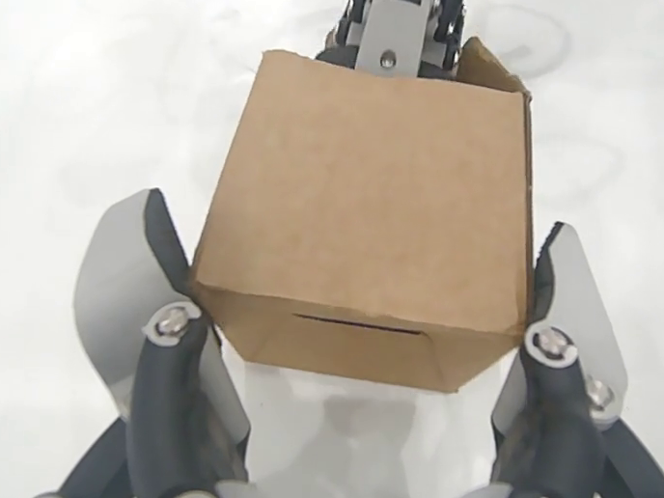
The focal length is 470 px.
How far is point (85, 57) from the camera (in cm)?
25.6
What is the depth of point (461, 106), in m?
0.14
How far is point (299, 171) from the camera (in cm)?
12.2
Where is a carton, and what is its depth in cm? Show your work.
Pixel: (375, 187)
Opposite edges: (208, 213), (530, 228)
Size in pixels = sqrt((530 - 208)**2 + (228 - 213)**2) = 322 px
Real size ~ 8.0 cm
Depth = focal length * real size / size in pixels = 470 * 8.0 / 322 = 11.7 cm
